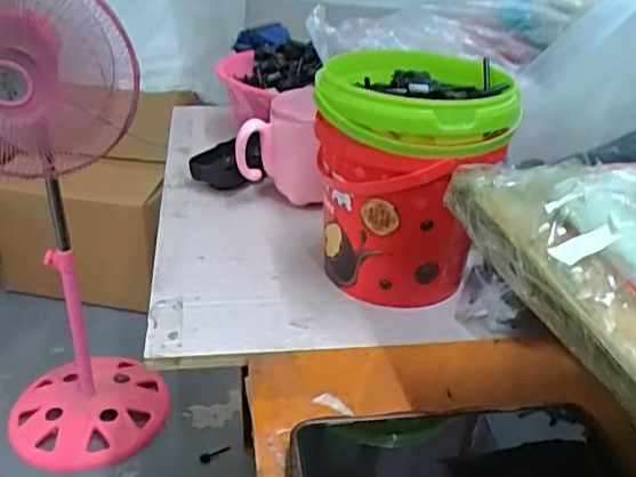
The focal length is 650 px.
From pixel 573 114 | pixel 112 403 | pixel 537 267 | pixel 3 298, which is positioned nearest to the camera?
pixel 537 267

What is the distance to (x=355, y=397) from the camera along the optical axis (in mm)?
377

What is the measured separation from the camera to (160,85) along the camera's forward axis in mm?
1655

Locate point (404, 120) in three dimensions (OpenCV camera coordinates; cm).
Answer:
(5.1, -6.9, 38.0)

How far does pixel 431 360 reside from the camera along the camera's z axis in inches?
15.97

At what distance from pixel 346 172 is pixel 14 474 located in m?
1.06

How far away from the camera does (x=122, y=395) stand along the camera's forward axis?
1307 mm

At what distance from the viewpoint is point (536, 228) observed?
0.28 meters

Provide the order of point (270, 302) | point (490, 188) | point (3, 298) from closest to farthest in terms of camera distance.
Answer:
point (490, 188)
point (270, 302)
point (3, 298)

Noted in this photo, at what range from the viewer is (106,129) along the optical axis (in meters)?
1.02

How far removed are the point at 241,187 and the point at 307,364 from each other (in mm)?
246

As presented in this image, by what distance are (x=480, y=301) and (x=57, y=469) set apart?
1.04m

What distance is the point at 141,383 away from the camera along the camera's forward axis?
134.6 cm

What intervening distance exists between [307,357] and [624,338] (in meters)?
0.23

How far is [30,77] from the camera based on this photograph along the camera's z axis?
88.7 cm

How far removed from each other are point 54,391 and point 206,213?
3.052 ft

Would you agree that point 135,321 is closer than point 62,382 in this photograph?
No

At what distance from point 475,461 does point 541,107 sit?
28.0 cm

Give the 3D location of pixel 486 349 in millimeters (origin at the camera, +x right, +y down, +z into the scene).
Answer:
(109, 71, 415)

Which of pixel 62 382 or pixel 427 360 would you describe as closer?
pixel 427 360

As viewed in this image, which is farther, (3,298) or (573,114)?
(3,298)

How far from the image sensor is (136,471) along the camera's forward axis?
3.929 feet

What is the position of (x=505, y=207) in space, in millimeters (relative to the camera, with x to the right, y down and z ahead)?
(86, -14, 298)
